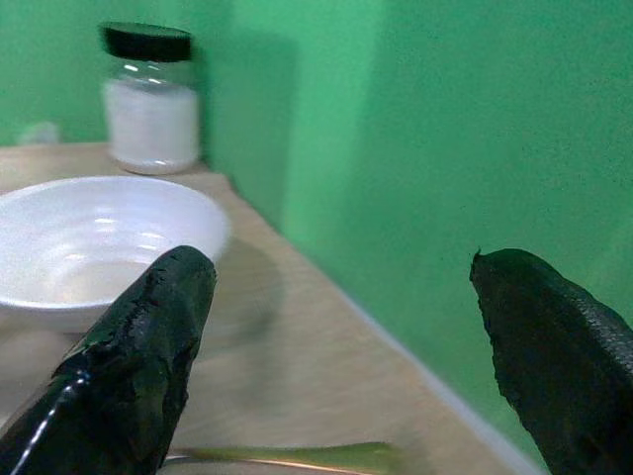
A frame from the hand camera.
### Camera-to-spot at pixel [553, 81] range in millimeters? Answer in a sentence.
In this image, the depth of the spot at pixel [553, 81] is roughly 171 millimeters.

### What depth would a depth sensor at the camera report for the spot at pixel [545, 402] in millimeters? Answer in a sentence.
The spot at pixel [545, 402] has a depth from the camera of 73 millimeters.

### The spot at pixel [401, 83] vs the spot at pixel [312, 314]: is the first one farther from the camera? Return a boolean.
false

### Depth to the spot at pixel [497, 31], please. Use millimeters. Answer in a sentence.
Relative to the camera, the spot at pixel [497, 31] sits at a depth of 188 millimeters.

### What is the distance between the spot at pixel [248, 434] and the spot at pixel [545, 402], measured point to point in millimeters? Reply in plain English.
Straight-line distance, the spot at pixel [248, 434] to the spot at pixel [545, 402]: 176 millimeters.

